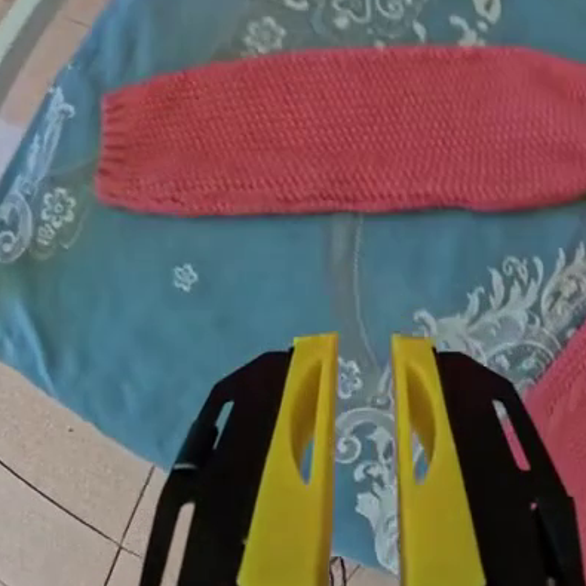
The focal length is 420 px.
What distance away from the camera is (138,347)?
1.196 ft

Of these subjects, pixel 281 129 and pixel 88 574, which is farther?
pixel 88 574

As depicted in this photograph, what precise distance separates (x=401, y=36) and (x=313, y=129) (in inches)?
4.65

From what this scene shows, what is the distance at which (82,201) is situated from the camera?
357 millimetres

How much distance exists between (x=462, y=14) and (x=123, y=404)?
470 mm

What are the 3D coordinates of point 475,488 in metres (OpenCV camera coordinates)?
(0.035, 0.037, 0.069)

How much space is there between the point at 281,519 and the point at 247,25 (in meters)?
0.382

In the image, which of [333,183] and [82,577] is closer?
[333,183]

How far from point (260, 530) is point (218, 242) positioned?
0.301 m

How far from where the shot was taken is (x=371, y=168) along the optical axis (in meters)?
0.323

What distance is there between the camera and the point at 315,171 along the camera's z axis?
328 mm

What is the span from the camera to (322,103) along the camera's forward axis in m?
0.322

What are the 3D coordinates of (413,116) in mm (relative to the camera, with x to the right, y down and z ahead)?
(92, -146, 315)

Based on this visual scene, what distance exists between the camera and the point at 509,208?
32.1 cm

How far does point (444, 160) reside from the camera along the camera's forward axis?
0.316 meters

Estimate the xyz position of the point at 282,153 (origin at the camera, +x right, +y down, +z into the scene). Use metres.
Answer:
(-0.010, -0.112, 0.329)

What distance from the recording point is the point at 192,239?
35.2 cm

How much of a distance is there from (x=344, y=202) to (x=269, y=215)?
6.3 cm

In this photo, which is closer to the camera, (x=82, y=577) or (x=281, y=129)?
(x=281, y=129)

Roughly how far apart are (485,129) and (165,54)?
283mm

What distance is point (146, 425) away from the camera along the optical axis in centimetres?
37.1
